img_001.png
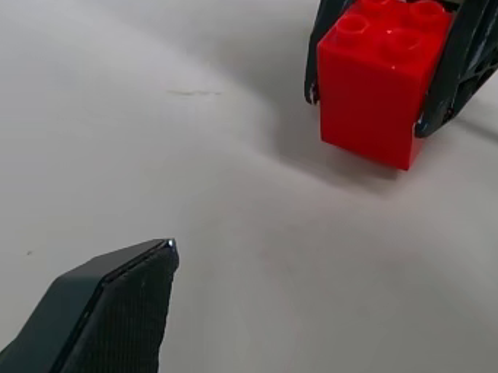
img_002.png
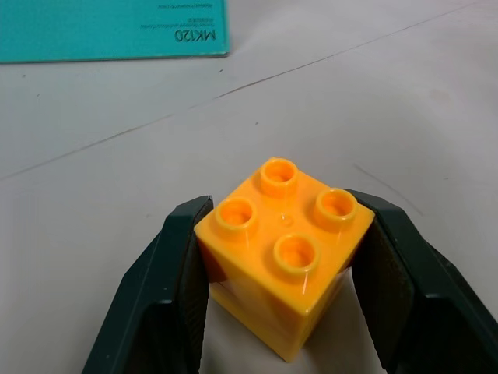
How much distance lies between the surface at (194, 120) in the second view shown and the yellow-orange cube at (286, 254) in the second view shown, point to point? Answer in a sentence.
The direct distance between the surface at (194, 120) in the second view shown and the yellow-orange cube at (286, 254) in the second view shown works out to 11.3 cm.
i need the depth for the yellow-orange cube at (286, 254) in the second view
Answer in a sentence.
In camera coordinates, the yellow-orange cube at (286, 254) in the second view has a depth of 7.0 cm.
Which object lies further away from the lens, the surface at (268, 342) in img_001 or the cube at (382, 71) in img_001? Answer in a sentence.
Checking the surface at (268, 342) in img_001 against the cube at (382, 71) in img_001, the farther from the camera turns out to be the cube at (382, 71) in img_001.
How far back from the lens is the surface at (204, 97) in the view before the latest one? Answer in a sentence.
Relative to the camera, the surface at (204, 97) in the view before the latest one sits at a depth of 21.4 cm.
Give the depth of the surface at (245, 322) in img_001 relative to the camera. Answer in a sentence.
From where the picture was taken, the surface at (245, 322) in img_001 is about 13.9 cm away.
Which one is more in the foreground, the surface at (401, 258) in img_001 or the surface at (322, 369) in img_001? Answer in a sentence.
Looking at the surface at (401, 258) in img_001 and the surface at (322, 369) in img_001, what sits nearer the lens is the surface at (322, 369) in img_001.
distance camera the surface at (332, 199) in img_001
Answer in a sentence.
The distance between the lens and the surface at (332, 199) in img_001 is 17.3 cm.
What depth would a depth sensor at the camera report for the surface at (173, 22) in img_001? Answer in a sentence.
Seen from the camera, the surface at (173, 22) in img_001 lies at a depth of 25.7 cm.
